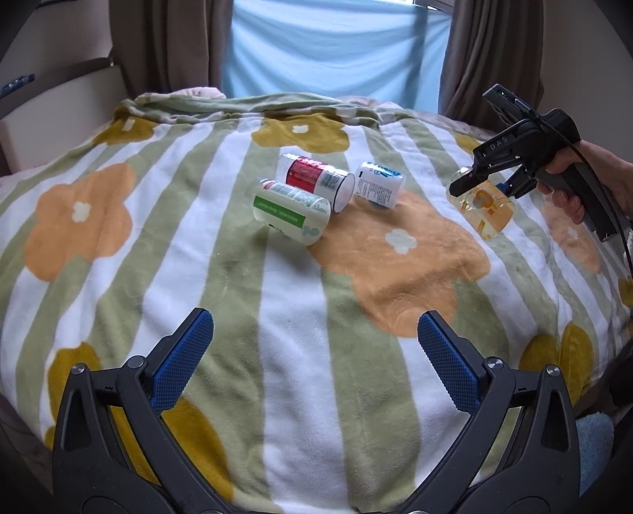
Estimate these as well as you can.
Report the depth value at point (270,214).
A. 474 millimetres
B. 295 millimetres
B. 295 millimetres

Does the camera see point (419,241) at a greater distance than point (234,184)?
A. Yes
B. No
B. No

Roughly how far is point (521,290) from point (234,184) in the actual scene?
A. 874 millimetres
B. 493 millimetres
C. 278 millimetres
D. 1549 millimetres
B. 493 millimetres

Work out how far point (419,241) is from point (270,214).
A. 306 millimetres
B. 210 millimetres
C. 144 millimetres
B. 210 millimetres

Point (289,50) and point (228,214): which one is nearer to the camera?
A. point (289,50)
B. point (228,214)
B. point (228,214)

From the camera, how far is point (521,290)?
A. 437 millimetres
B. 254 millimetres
B. 254 millimetres

